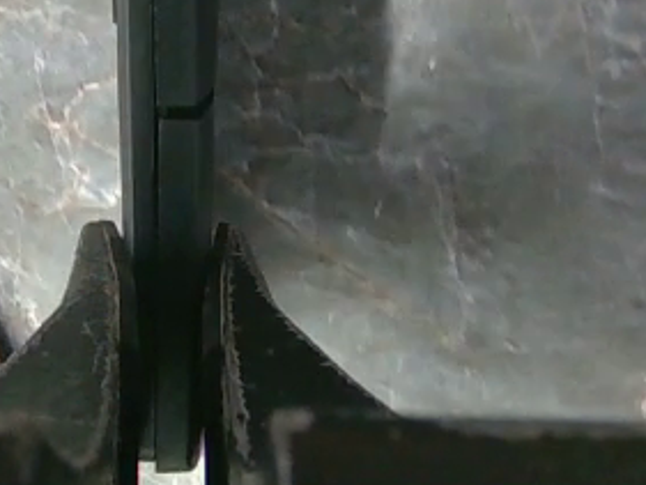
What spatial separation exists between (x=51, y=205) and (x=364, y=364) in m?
0.067

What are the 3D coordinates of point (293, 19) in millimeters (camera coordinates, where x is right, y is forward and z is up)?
(-5, 138, 35)

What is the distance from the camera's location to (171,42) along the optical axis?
0.345 feet

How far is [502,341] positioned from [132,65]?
0.246ft

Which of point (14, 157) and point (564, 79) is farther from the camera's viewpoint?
point (14, 157)

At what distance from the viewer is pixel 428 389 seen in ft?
0.515

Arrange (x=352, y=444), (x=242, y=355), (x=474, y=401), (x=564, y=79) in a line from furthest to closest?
(x=474, y=401), (x=564, y=79), (x=242, y=355), (x=352, y=444)

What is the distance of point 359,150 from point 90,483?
90 millimetres

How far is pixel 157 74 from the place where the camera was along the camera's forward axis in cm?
10.7

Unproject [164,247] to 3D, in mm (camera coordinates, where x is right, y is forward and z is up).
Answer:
(-21, 118, -1)

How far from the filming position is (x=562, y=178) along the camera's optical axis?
13.4cm

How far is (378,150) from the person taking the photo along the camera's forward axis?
0.142 meters

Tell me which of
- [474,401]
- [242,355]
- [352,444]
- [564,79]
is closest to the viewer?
[352,444]

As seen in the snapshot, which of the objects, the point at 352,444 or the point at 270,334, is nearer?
the point at 352,444

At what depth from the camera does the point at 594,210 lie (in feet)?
0.440

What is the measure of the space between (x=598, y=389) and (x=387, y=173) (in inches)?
1.77

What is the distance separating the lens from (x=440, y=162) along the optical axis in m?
0.139

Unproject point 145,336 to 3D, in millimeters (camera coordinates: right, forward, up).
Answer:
(-24, 122, -13)

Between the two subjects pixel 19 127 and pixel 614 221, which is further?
pixel 19 127

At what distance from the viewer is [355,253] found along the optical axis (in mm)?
151

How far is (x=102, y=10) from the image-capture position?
14.9 centimetres

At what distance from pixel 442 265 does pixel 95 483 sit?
0.296 ft
